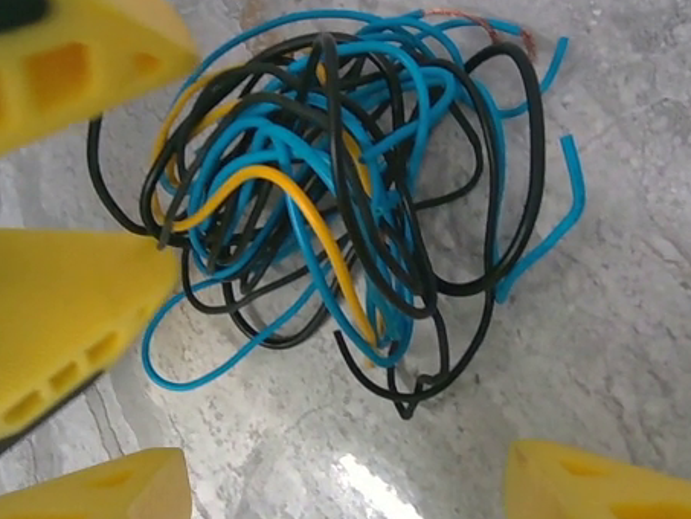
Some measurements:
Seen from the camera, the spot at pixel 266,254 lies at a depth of 133 mm.
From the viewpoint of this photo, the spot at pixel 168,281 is 160 mm away.
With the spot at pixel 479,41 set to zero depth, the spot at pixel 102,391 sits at 45 mm.
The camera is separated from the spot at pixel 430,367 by 132 mm.
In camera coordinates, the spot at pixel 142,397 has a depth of 174 mm.
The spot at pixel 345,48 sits 121 mm from the camera.
